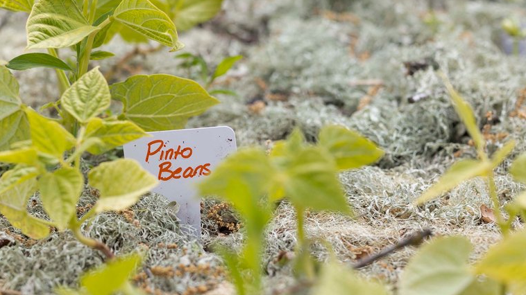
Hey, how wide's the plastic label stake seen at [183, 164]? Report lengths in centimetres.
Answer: 6
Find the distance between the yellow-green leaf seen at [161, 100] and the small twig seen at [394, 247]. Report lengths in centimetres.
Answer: 16
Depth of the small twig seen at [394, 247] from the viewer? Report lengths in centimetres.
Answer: 65
